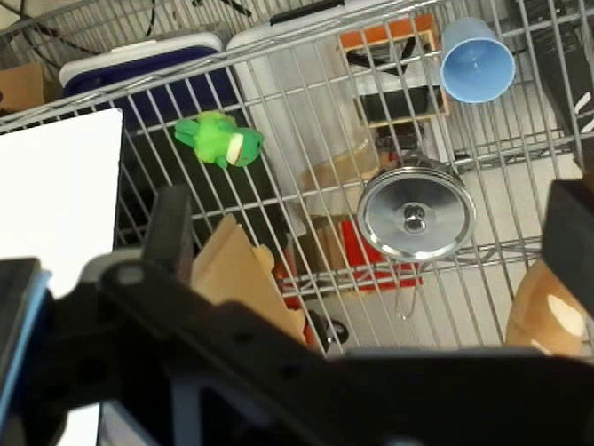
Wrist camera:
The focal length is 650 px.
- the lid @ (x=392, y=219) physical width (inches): 4.0
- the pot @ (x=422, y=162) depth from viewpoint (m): 0.567
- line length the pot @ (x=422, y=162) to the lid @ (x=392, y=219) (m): 0.059
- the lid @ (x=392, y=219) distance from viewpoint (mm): 585
